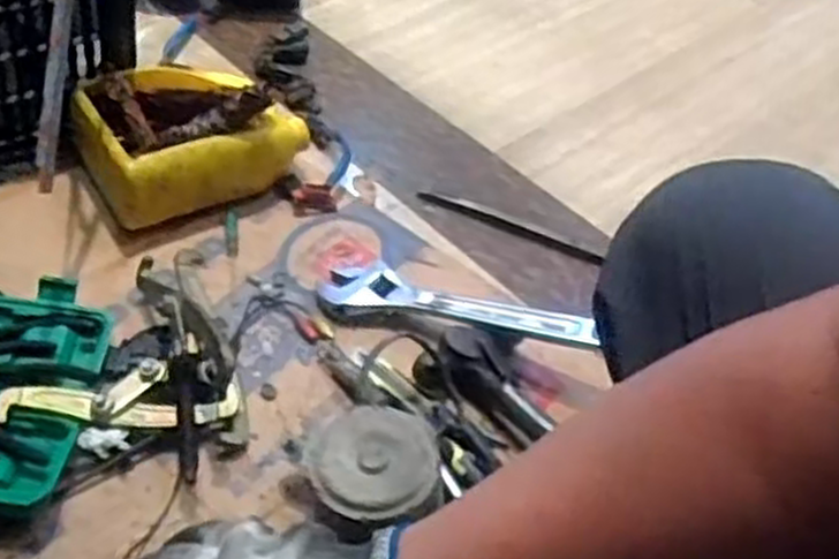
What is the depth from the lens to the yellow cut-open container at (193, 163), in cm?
98.0
